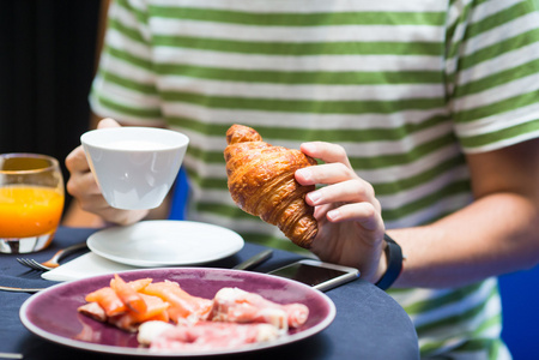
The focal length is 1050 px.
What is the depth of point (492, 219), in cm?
122.8
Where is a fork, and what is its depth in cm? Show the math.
Pixel: (52, 259)
Edge pixels: (24, 265), (85, 246)
Apparent size = sqrt((85 - 24)**2 + (265 - 246)**2) = 64 px
Actual size ~ 6.3 cm
Distance = focal length * actual size / apparent size = 1050 * 6.3 / 64 = 103.4 cm
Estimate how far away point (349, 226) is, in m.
1.083
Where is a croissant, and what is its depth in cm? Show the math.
Pixel: (270, 184)
Edge pixels: (229, 129), (312, 241)
Apparent size = sqrt((312 - 229)**2 + (241 - 129)**2) = 139 px
Actual size ~ 13.3 cm
Distance = focal length * actual size / apparent size = 1050 * 13.3 / 139 = 100.5 cm
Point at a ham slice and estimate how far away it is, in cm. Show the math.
Pixel: (204, 335)
Edge pixels: (138, 337), (279, 334)
Apparent size = sqrt((279 - 138)**2 + (337 - 334)**2) = 141 px
Actual size ~ 10.8 cm
Distance = focal length * actual size / apparent size = 1050 * 10.8 / 141 = 80.4 cm
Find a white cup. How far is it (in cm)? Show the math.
Pixel: (134, 163)
Edge pixels: (88, 160), (180, 166)
Apparent size = sqrt((180 - 88)**2 + (166 - 160)**2) = 92 px
Actual size ~ 8.7 cm
Distance = focal length * actual size / apparent size = 1050 * 8.7 / 92 = 99.3 cm
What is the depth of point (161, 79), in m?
1.420
